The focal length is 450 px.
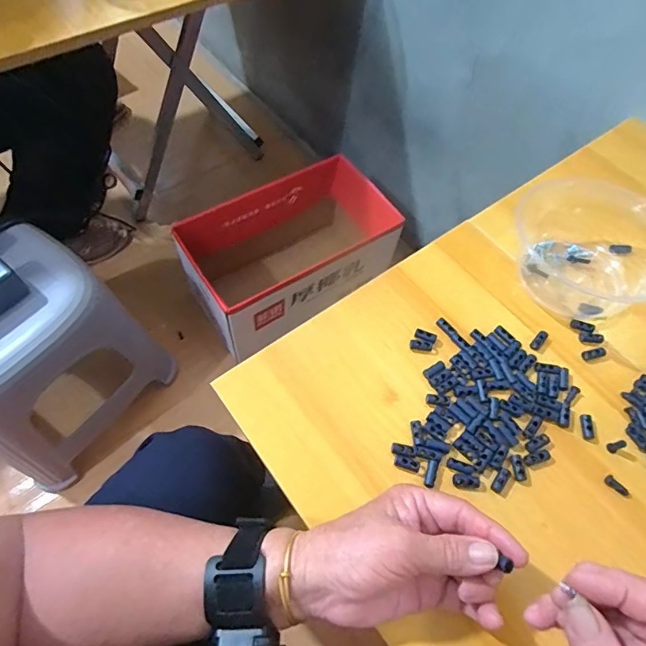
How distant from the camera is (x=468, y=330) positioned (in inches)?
14.66

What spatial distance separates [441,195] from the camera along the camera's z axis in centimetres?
86.0

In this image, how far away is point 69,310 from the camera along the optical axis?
0.59m

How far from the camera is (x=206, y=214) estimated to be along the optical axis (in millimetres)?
778

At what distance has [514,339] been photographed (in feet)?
1.22

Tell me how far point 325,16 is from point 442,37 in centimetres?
30.4

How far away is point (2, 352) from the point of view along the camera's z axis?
1.801ft

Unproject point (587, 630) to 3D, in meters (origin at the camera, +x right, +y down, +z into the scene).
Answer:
(0.119, 0.139, 0.202)

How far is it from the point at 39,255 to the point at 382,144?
67.0 cm

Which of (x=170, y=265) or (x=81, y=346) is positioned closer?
(x=81, y=346)

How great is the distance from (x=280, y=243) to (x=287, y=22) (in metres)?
0.45

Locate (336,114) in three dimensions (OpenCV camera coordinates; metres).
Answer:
(0.031, -0.480, 1.027)

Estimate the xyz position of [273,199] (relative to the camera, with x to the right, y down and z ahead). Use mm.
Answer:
(-93, -234, 850)

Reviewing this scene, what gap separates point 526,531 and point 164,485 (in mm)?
280

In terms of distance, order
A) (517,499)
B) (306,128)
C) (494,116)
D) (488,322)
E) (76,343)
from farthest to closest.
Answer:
(306,128)
(494,116)
(76,343)
(488,322)
(517,499)

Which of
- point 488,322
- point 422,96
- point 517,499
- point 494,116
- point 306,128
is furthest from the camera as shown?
point 306,128

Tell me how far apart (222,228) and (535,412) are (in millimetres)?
644

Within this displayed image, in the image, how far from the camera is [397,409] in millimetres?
344

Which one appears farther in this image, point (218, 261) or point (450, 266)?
point (218, 261)

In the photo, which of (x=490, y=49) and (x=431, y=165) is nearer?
(x=490, y=49)

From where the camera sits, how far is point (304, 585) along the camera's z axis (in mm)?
249

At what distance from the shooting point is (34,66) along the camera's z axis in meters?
0.56

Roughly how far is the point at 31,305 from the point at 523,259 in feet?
1.92
